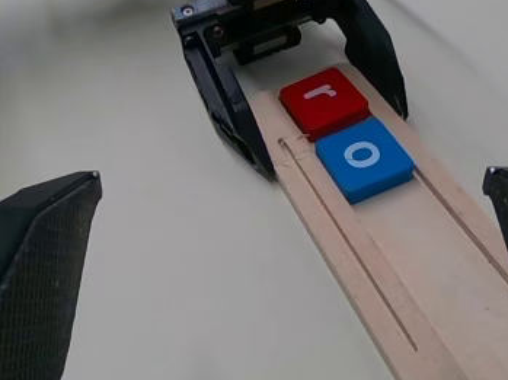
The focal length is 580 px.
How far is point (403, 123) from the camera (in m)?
0.260
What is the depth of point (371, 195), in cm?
23.5
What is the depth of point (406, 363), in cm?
18.5
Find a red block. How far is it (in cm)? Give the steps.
Location: (323, 102)
Edge pixels: (292, 117), (356, 90)
Size in pixels = sqrt((356 - 292)^2 + (117 - 90)^2) = 69 px
True size ≈ 3.4 cm
Depth = focal length * true size / size in pixels = 580 * 3.4 / 69 = 28.6 cm
